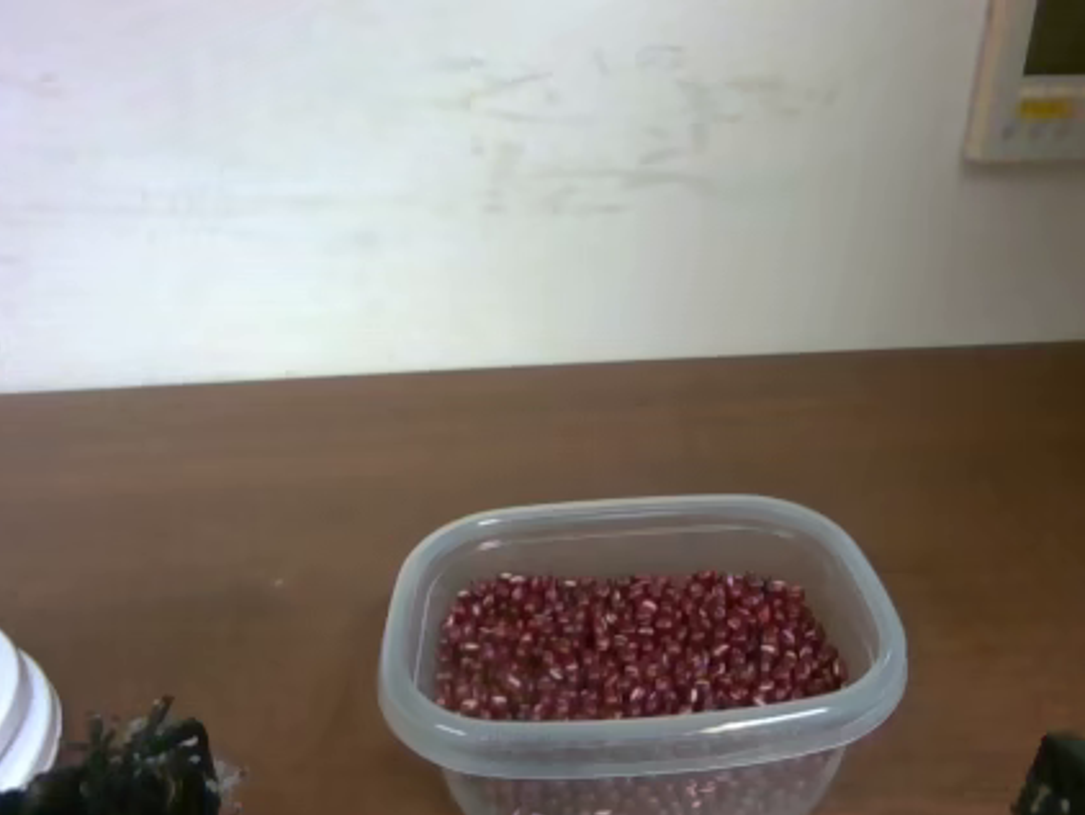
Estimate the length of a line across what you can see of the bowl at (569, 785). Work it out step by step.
Actual size ~ 15.5 cm
Edge pixels: (378, 685), (905, 661)
Apparent size = sqrt((905 - 378)**2 + (685 - 661)**2) = 528 px
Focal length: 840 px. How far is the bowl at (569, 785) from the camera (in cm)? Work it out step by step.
Depth = focal length * actual size / apparent size = 840 * 15.5 / 528 = 24.7 cm
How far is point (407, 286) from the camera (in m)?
0.590
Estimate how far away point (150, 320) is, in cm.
58.0
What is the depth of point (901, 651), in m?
0.250
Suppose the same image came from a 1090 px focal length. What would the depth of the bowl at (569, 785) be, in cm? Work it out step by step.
Depth = focal length * actual size / apparent size = 1090 * 15.5 / 528 = 32.0 cm
